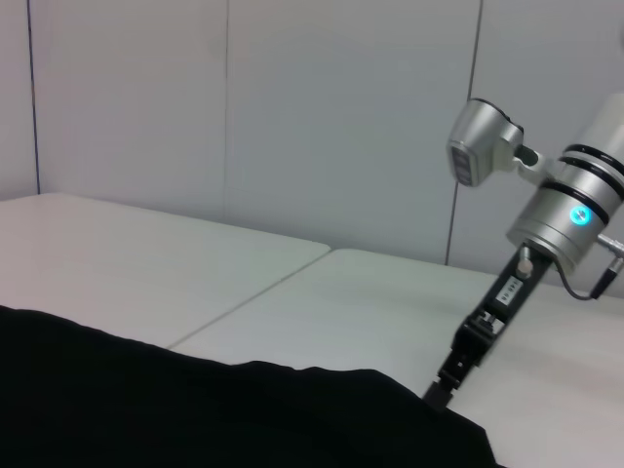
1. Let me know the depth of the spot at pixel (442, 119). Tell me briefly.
Close to 84.3 cm.
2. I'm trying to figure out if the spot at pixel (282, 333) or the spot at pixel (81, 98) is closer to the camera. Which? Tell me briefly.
I'd say the spot at pixel (282, 333).
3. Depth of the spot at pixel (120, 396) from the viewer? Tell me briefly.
46.2 cm.
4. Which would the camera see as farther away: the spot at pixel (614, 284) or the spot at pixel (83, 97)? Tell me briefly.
The spot at pixel (83, 97) is deeper.
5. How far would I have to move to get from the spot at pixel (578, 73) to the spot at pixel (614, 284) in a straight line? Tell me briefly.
Roughly 28.0 cm.
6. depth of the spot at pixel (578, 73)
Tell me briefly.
Roughly 76.5 cm.
